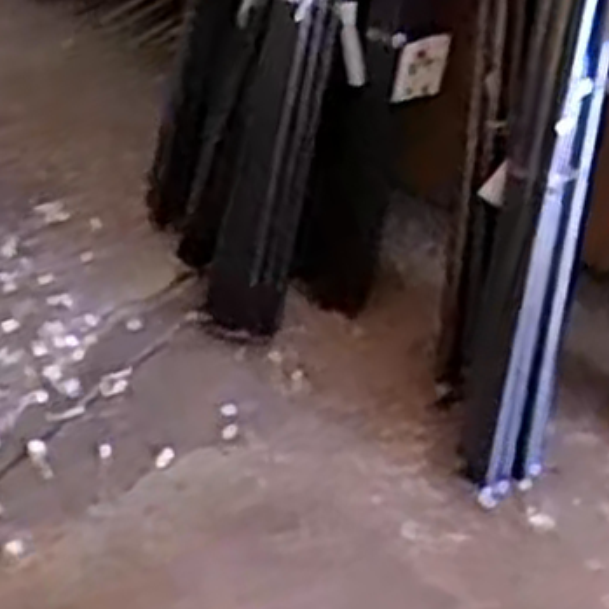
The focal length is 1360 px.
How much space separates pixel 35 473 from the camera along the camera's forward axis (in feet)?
5.35

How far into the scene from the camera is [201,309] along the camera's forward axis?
181.9cm

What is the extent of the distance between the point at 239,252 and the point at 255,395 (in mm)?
224

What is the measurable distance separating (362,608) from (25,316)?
24.60 inches

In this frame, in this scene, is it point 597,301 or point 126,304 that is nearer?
point 597,301

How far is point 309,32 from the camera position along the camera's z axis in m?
1.67

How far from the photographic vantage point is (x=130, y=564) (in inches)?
61.28

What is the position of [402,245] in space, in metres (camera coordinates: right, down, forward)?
(0.133, -0.081, 1.853)

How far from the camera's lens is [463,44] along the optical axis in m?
1.69

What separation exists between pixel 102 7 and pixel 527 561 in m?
1.12

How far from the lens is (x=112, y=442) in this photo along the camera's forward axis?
1.67 meters

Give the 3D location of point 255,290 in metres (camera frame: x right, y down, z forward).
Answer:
(-0.066, -0.019, 1.829)

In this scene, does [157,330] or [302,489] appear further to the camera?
[157,330]

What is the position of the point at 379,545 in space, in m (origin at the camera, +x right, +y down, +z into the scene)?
(0.083, 0.267, 1.558)

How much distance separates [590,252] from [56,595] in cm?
71.1

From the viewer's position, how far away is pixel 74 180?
84.40 inches

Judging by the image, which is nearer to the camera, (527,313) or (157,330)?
(527,313)

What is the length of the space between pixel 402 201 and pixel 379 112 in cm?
15.7

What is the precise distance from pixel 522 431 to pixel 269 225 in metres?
0.44

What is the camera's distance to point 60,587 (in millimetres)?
1534

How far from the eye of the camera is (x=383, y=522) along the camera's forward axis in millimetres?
1584
